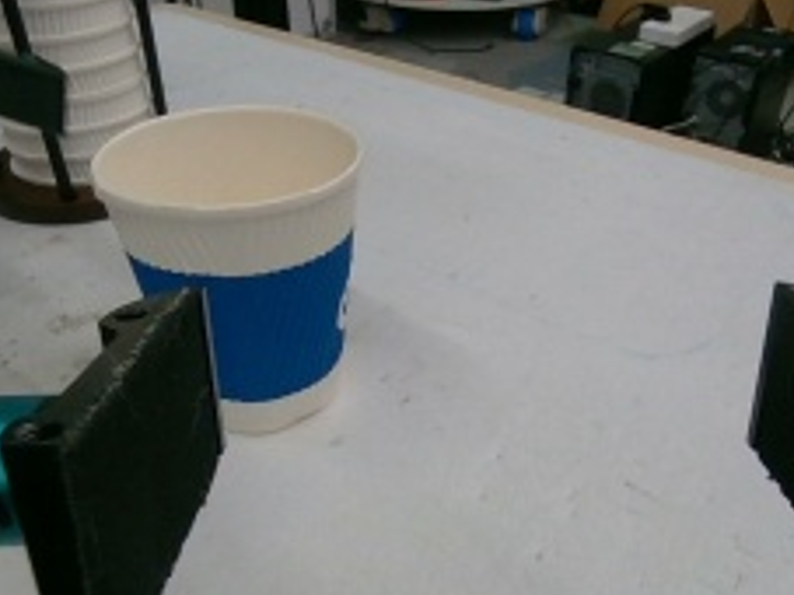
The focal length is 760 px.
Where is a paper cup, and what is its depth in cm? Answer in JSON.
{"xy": [222, 183], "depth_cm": 26.1}
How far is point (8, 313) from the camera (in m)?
0.320
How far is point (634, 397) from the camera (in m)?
0.282
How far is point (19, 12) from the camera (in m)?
0.323
